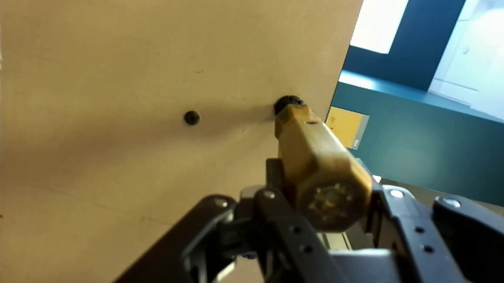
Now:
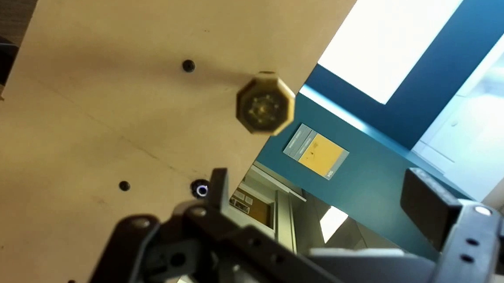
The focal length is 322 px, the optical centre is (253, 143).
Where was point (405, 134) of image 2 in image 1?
[417, 77]
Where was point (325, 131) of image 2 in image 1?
[337, 102]
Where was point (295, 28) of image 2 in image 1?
[303, 35]
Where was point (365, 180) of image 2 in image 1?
[392, 137]
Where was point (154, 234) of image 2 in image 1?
on the gripper
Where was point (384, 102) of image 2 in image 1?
[386, 52]
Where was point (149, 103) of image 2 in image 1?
[161, 172]
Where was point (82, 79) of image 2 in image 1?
[78, 169]
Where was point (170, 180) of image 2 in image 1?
hidden
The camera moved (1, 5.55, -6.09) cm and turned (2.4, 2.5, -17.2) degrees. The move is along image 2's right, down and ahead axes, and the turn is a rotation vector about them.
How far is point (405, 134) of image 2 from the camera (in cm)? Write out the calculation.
Match in image 1: (417, 77)
Lens distortion: small
Corrected for the turn = (417, 77) rotated by (-2.4, -2.5, 17.2) degrees = (409, 140)
Parallax in y = 140 - 134 = 6 px, too small to triangulate
Estimated depth ≈ 301.5 cm
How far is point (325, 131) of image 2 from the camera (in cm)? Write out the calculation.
Match in image 1: (337, 102)
Lens distortion: small
Corrected for the turn = (337, 102) rotated by (-2.4, -2.5, 17.2) degrees = (328, 140)
Parallax in y = 140 - 131 = 9 px, too small to triangulate
Estimated depth ≈ 213.9 cm
